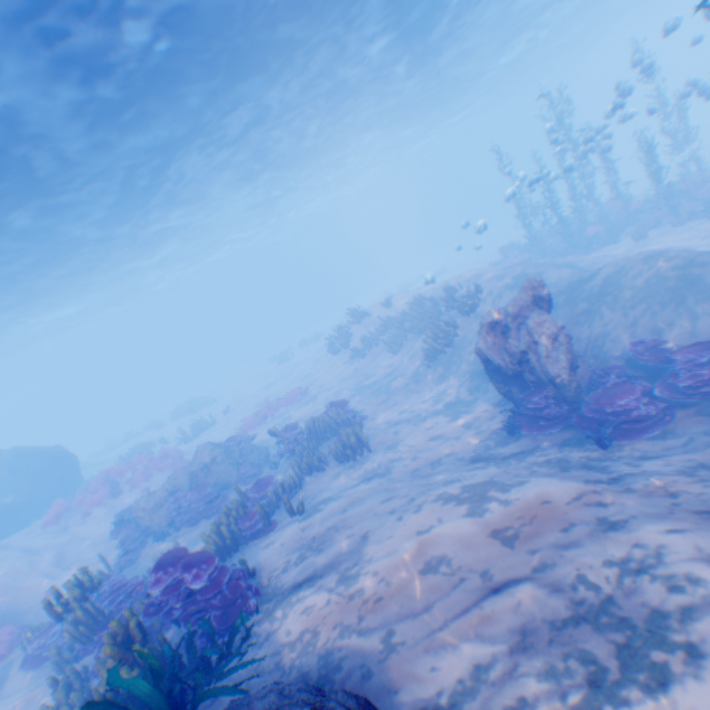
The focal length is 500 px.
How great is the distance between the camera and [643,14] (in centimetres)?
5719

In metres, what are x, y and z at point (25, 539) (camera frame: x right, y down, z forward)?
(-13.55, 7.61, 18.62)

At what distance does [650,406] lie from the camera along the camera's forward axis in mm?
9393

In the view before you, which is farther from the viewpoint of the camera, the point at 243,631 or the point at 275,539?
the point at 275,539

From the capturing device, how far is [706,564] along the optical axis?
4.39 m

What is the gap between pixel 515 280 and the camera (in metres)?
17.9

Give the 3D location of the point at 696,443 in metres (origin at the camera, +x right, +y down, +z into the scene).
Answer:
(5.33, 1.44, 8.40)

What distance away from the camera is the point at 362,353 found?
25.4m

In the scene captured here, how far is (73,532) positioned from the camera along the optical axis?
18918mm

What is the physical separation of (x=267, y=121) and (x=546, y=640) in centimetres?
2518

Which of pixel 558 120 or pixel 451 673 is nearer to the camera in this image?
pixel 451 673

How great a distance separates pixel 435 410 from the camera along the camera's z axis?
49.8 ft

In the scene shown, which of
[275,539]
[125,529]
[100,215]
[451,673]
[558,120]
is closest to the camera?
[451,673]

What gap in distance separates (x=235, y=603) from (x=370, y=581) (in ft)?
8.58

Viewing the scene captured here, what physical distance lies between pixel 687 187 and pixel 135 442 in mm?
39846

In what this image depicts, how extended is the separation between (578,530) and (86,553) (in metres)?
17.8

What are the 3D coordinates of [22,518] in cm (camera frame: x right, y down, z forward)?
(-1784, 875, 2434)

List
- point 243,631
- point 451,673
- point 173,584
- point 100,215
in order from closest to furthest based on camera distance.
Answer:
point 451,673
point 243,631
point 173,584
point 100,215

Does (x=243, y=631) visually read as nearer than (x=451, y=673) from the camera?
No

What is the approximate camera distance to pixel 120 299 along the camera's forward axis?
50.7 metres

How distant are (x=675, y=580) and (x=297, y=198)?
4966 centimetres

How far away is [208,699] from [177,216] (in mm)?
31066

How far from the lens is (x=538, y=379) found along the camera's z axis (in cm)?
1094
